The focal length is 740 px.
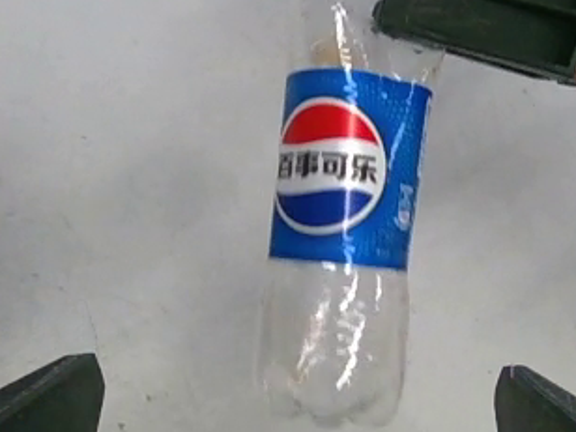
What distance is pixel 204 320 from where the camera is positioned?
48.1 centimetres

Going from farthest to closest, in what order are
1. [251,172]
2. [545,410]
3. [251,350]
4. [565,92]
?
[565,92]
[251,172]
[251,350]
[545,410]

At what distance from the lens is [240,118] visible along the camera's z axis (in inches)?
21.03

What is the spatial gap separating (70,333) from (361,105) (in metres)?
0.249

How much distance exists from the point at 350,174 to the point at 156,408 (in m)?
0.236

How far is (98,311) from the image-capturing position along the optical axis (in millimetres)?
457

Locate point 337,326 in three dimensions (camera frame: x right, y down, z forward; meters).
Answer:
(0.020, 0.043, 0.286)

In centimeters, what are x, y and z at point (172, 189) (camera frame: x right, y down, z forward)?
(-7.6, -1.7, 49.9)

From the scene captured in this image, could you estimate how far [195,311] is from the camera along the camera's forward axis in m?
0.480

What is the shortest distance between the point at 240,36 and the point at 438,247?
0.217 metres

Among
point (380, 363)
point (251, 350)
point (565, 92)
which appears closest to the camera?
point (380, 363)

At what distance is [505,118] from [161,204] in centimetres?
31.3

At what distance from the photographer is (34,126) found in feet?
1.563

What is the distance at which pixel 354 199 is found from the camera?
289mm

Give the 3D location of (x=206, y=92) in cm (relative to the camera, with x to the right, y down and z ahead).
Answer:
(-5.6, -8.5, 53.0)

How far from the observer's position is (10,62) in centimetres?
48.3

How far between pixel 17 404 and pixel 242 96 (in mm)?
441

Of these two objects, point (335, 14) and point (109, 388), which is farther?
point (109, 388)

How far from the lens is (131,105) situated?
50.5 cm

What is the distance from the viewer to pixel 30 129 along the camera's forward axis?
47.4cm

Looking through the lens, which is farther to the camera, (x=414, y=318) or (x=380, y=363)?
(x=414, y=318)

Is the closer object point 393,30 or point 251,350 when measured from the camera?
point 393,30

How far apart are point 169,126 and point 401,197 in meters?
0.253
